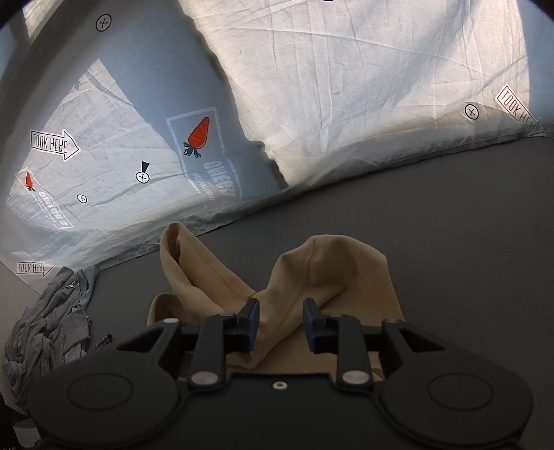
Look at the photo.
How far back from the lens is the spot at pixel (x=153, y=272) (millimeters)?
About 460 millimeters.
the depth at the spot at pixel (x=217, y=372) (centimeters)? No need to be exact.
About 6 centimeters.
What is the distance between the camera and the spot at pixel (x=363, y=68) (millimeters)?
About 270 millimeters.
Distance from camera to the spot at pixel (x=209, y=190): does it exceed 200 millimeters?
Yes.
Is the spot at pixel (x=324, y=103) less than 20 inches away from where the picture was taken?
Yes.
